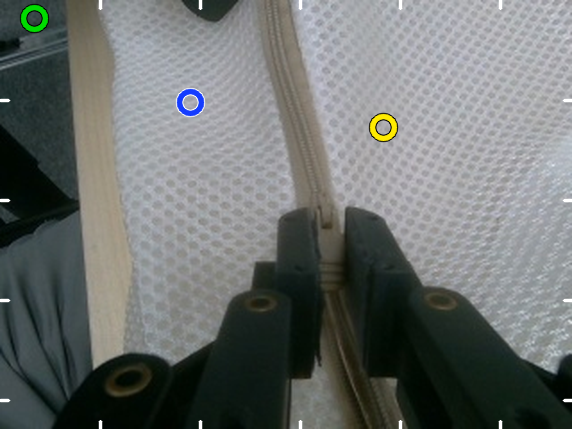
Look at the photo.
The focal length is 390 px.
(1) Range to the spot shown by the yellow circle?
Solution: 12.6 cm.
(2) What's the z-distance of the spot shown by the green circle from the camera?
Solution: 109.9 cm.
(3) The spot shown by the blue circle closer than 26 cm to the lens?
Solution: Yes.
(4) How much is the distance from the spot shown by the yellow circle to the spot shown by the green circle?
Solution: 133.0 cm.
